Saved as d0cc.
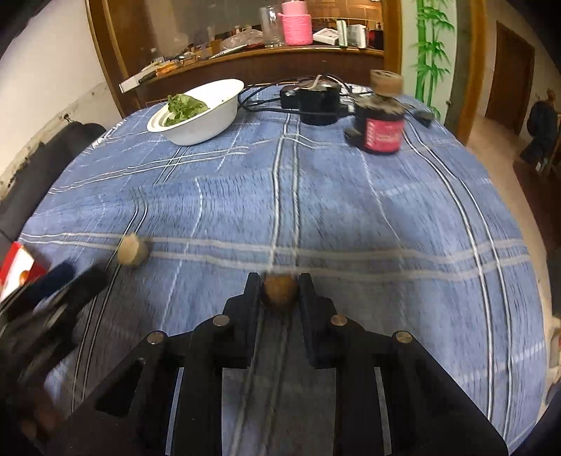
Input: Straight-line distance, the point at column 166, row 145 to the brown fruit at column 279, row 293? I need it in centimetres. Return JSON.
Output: {"value_cm": 30.5}
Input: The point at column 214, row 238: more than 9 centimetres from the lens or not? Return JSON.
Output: {"value": true}
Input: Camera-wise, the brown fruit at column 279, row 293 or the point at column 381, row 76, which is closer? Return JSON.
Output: {"value": "brown fruit at column 279, row 293"}
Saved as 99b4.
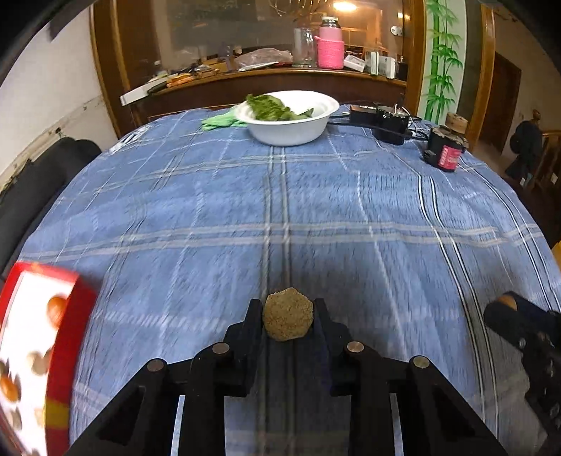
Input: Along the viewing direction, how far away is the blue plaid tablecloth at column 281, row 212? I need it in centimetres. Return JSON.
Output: {"value_cm": 19.6}
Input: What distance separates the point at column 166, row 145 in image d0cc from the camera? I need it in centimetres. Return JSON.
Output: {"value_cm": 29.2}
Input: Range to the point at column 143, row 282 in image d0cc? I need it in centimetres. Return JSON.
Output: {"value_cm": 14.4}
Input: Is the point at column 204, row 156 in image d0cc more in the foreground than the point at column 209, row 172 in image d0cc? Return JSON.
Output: {"value": false}
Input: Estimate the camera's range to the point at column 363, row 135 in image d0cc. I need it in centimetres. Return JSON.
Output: {"value_cm": 19.8}
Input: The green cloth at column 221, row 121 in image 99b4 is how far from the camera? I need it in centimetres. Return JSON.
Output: {"value_cm": 38.0}
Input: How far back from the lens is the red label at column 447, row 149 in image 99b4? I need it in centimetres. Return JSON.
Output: {"value_cm": 23.1}
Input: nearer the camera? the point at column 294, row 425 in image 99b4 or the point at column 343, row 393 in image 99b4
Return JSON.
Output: {"value": "point at column 343, row 393 in image 99b4"}
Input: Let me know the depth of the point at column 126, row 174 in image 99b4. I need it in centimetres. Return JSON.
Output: {"value_cm": 29.8}
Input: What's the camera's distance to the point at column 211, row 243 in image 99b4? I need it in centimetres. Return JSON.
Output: {"value_cm": 17.4}
